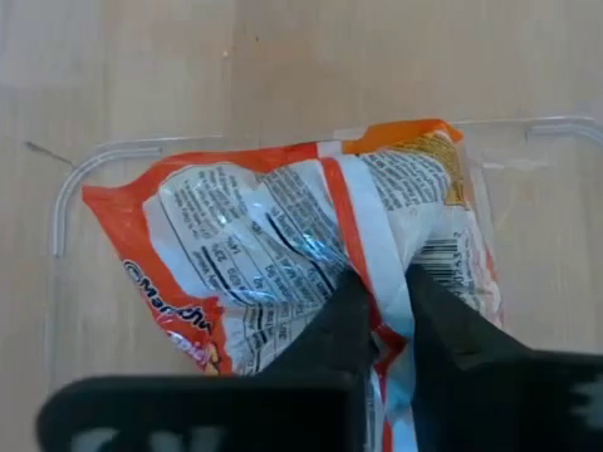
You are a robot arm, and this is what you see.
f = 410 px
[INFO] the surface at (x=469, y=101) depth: 15.0 centimeters.
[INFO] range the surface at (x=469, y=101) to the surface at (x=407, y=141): 5.4 centimeters.
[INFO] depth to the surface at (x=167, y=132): 15.4 centimeters.
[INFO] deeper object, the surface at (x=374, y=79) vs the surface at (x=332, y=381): The surface at (x=374, y=79).
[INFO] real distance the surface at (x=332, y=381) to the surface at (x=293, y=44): 14.6 centimeters.
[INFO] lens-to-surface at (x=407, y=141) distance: 11.5 centimeters.
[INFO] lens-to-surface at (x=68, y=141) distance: 15.5 centimeters.
